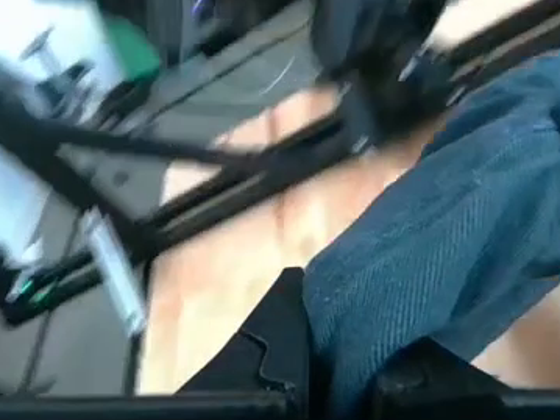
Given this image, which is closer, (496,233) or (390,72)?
(496,233)

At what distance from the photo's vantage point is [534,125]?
3.44 inches

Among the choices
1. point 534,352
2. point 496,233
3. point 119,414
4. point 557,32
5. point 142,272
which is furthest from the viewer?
point 142,272

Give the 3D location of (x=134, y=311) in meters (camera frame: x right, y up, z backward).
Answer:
(-0.172, -0.120, -0.597)

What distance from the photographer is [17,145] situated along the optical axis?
524 millimetres

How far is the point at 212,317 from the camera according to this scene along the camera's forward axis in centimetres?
53.7

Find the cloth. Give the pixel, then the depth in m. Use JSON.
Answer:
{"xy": [476, 247], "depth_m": 0.080}

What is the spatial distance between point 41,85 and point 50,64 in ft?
0.402

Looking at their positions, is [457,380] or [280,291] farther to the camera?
[280,291]

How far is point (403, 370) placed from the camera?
6.4 centimetres

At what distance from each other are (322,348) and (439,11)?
20.1 centimetres

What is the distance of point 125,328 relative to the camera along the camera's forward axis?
1.978 ft

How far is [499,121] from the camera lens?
9.2 cm

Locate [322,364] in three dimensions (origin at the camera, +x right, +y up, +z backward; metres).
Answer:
(0.006, -0.023, -0.076)

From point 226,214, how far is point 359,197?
0.586 feet

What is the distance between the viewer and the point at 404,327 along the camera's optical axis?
72 millimetres

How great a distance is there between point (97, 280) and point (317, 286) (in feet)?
2.210

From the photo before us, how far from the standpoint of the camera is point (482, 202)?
8.1cm
